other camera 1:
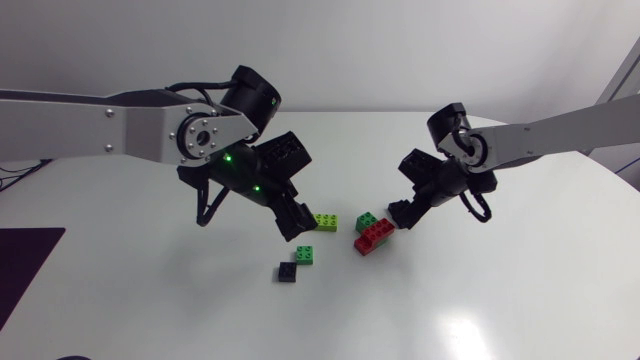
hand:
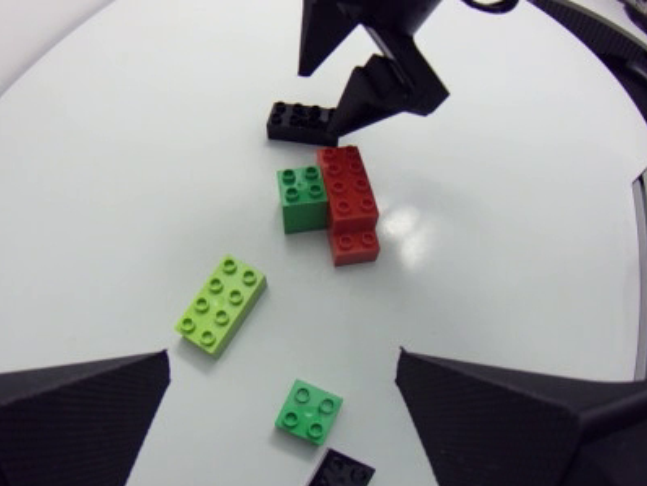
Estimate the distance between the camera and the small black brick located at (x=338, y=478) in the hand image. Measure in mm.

188 mm

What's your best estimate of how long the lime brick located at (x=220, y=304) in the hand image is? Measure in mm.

62 mm

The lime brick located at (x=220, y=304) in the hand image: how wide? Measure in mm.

34 mm

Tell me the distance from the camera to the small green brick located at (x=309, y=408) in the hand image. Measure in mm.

207 mm

